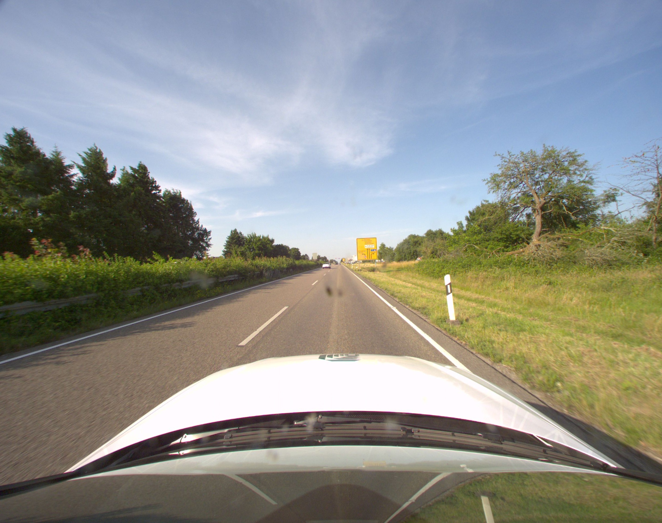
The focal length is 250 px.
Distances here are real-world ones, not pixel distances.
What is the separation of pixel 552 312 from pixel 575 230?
20500 mm

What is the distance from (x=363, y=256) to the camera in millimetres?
36557

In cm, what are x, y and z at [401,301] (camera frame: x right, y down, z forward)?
(254, 159, 959)

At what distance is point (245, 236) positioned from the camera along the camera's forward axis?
7853 centimetres

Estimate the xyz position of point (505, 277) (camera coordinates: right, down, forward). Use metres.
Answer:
(9.43, 0.96, 13.78)

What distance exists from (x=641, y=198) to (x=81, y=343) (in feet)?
96.9

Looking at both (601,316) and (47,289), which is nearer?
(47,289)

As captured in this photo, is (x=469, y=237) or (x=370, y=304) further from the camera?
(x=469, y=237)

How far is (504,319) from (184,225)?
1982 inches

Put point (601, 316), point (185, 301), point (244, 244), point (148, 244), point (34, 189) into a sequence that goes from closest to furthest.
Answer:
point (601, 316) → point (185, 301) → point (34, 189) → point (148, 244) → point (244, 244)

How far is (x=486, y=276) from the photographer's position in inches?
556

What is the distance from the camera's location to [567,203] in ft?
75.0

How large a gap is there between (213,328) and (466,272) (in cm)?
1623

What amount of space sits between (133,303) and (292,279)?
48.3 ft

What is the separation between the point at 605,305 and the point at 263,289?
14091mm

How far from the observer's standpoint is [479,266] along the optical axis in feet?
54.8

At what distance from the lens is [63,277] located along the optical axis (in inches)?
231

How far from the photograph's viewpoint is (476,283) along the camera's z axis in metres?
14.0

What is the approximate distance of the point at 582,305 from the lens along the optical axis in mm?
6538

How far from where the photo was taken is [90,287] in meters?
6.34

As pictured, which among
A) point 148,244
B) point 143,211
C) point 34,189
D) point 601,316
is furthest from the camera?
point 143,211

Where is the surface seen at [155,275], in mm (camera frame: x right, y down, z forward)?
(-6669, 549, 9162)

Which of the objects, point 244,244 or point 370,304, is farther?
point 244,244
